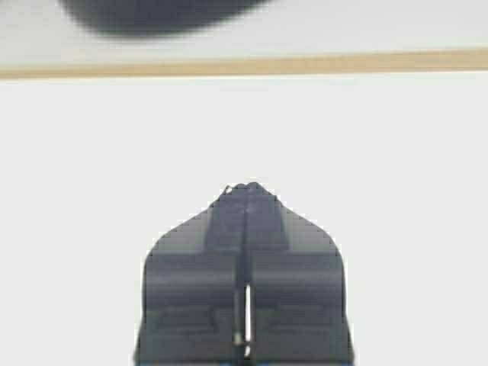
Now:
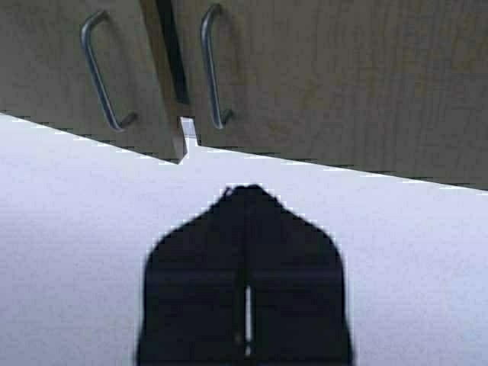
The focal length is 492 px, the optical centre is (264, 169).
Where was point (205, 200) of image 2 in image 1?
[183, 172]
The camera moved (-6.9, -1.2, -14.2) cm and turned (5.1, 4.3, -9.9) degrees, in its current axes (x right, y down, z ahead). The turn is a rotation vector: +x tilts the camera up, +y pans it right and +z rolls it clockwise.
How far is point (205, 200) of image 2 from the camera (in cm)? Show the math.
Same point in image 1: (183, 172)
Lens distortion: small
Without the rotation = (183, 172) rotated by (-5.1, -4.3, 9.9) degrees = (141, 199)
Shift in x = 141 − 205 = -64 px
Pixels from centre = 141 − 264 = -123 px
Depth = (focal length × move right − pixels from centre × move ahead) / shift = (492 × (-6.9) − (-123) × (-14.2)) / (-64) = (-3394.8 − 1746.6) / (-64) = -5141.4 / (-64) = 80.3 cm
